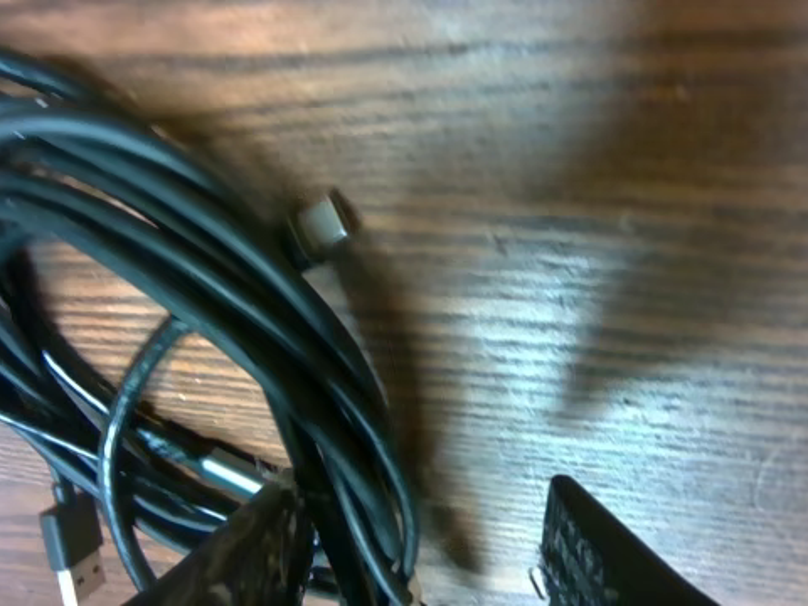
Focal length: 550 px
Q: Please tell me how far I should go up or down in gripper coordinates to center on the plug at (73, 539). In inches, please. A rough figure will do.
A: 3 in down
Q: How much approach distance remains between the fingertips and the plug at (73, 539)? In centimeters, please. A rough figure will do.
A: 6 cm
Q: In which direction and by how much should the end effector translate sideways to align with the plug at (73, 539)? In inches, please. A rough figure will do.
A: 5 in left
